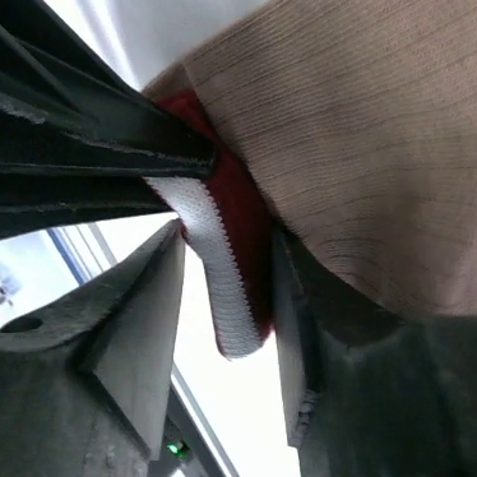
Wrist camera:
the cuff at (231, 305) distance from lens = 14 cm
